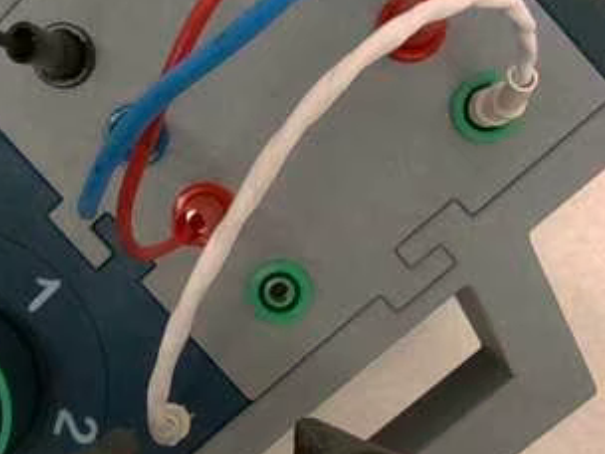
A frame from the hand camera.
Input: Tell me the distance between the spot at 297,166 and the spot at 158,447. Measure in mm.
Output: Somewhere around 71 mm.
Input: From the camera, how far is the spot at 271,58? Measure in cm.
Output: Estimated at 18.3 cm.
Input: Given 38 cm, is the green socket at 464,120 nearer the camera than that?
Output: Yes.
